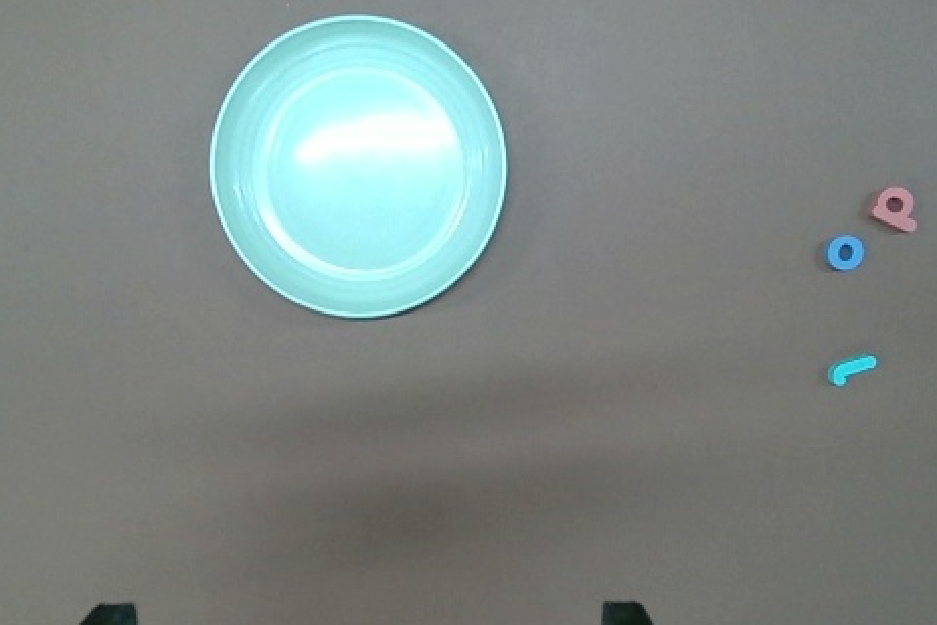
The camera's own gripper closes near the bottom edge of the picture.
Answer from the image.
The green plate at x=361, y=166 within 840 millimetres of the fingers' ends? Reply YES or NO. YES
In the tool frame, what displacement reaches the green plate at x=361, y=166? 32 millimetres to the left, then 136 millimetres up, then 389 millimetres forward
